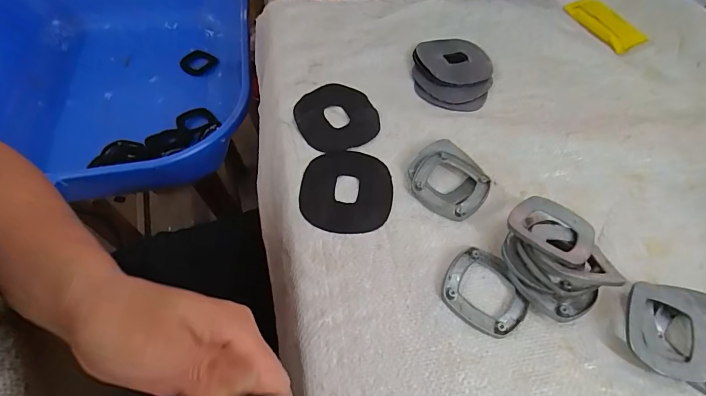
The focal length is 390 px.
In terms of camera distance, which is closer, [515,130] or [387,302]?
[387,302]

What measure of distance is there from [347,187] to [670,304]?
10.15 inches

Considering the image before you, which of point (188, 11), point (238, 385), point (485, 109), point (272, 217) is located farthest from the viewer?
point (188, 11)

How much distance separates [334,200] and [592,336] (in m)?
0.218

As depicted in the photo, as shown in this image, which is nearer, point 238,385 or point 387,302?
point 238,385

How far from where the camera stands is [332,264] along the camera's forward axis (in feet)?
0.977

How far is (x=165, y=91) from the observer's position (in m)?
0.756

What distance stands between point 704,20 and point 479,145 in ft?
1.166

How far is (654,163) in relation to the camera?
0.352 metres

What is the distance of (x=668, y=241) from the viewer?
0.319 meters

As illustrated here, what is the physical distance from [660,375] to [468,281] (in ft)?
0.463

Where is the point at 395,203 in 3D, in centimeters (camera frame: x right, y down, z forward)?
(3.7, 0.5, 32.9)

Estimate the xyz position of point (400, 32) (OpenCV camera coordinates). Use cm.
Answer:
(5.7, -20.0, 45.9)

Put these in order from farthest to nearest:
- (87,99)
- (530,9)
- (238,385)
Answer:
(87,99) > (530,9) > (238,385)

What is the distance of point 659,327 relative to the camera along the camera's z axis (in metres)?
0.276

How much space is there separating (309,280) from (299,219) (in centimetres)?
5.3

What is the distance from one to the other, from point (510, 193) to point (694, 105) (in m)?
0.260

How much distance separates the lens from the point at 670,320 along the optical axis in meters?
0.279

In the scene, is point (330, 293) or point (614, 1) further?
point (614, 1)

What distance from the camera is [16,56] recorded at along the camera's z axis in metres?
0.730

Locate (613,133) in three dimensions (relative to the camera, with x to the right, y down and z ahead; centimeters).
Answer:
(26.0, -6.4, 37.2)

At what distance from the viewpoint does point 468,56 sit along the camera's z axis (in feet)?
1.385

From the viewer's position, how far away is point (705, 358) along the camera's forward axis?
0.252 m
